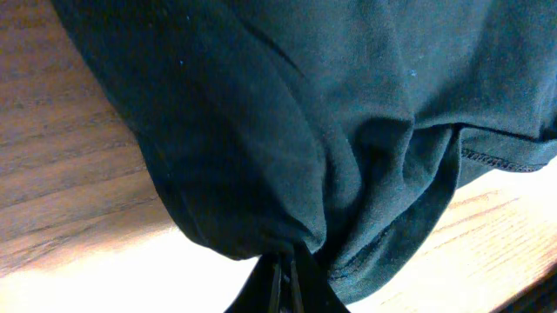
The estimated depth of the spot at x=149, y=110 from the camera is 8.2 centimetres.
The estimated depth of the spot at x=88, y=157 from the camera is 8.2 centimetres.
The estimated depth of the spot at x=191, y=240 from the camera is 10.3 centimetres.
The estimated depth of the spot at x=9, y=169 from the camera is 7.6 centimetres.
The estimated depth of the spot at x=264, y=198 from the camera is 10.0 centimetres.
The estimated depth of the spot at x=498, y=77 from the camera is 13.3 centimetres.
